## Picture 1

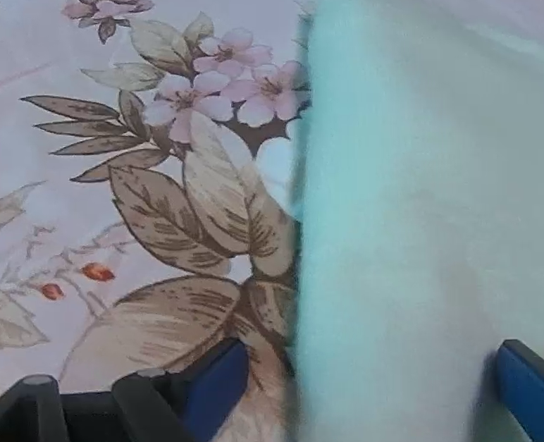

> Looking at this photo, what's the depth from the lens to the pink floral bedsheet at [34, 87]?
Estimated at 24.2 cm.
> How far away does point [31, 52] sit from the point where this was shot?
Depth: 25.9 cm.
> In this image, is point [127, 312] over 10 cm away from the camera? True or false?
True.
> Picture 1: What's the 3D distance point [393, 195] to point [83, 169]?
roughly 13.1 cm
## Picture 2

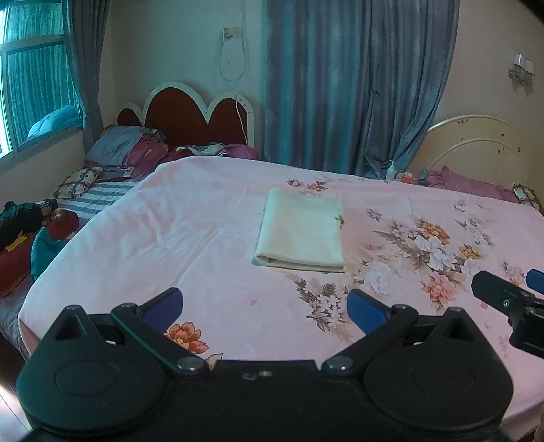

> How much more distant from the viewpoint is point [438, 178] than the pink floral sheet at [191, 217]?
Estimated 95.2 cm.
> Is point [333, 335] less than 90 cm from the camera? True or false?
True.
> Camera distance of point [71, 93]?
The depth is 204.2 cm.
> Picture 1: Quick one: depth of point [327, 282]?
Point [327, 282] sits about 15.3 cm away.
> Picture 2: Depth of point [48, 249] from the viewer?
Its depth is about 74.3 cm.
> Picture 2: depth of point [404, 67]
It's about 135.8 cm away.
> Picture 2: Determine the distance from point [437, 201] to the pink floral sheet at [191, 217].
About 85.4 cm.
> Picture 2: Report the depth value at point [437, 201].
It's 77.6 cm away.
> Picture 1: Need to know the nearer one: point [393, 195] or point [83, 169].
Point [393, 195] is closer to the camera.
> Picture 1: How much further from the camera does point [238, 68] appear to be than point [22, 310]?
Point [238, 68] is 9.7 cm farther back.
